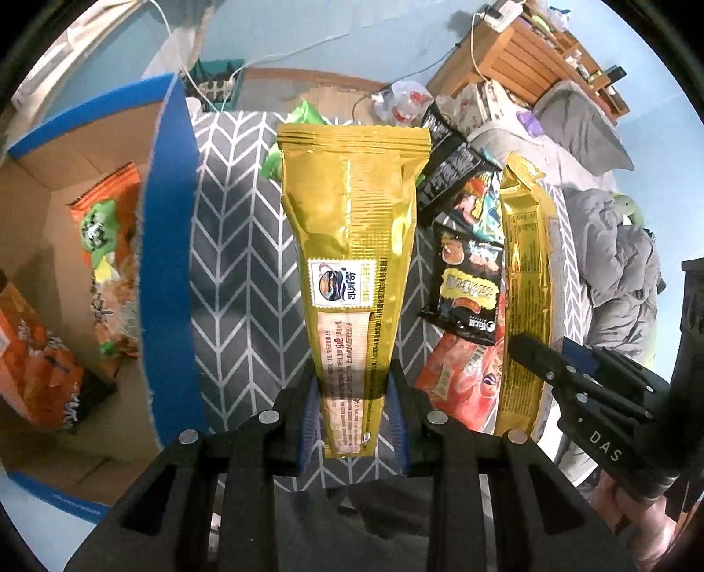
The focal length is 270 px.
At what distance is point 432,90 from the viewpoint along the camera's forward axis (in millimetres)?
1039

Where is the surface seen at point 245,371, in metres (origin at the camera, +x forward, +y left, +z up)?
(0.207, 0.087, -0.062)

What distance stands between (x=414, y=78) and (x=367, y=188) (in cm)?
147.6

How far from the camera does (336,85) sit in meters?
1.060

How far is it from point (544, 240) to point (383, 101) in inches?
53.24

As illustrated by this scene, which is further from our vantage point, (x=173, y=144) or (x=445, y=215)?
(x=445, y=215)

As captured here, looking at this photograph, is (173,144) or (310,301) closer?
(310,301)

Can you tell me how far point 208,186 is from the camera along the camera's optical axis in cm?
21.2

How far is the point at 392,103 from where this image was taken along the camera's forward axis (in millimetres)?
1018

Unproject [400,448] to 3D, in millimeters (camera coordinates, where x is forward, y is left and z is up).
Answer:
(74, -16, -48)

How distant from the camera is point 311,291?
84 mm

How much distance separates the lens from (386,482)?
226 millimetres

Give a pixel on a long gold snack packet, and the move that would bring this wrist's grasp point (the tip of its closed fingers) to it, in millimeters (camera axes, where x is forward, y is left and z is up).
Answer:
[352,246], offset (-54, -1, 49)

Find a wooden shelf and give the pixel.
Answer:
(536, 57)

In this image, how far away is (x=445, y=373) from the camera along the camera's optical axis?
24.2 cm

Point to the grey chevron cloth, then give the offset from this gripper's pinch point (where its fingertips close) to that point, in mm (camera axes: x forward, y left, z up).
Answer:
[237, 263], offset (84, 95, 62)

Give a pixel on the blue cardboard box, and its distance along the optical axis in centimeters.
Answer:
(169,246), 14.5 centimeters

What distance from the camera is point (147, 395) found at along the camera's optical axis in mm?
90

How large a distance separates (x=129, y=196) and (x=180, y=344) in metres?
0.128

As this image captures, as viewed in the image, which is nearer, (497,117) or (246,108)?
(497,117)

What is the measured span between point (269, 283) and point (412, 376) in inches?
6.24
